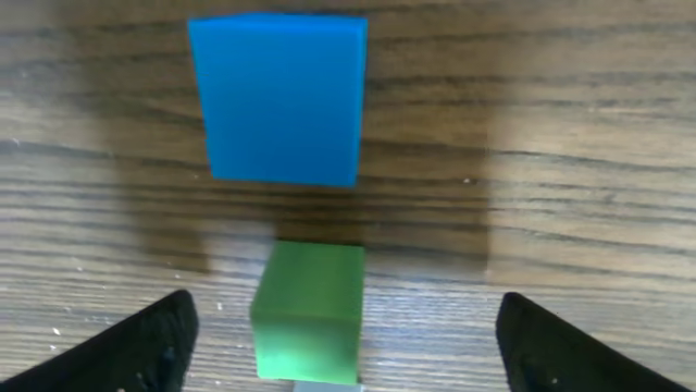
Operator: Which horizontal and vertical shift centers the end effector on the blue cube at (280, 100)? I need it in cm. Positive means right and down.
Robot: (-1.1, -6.1)
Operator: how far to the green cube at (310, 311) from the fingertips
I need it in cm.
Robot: 1.9
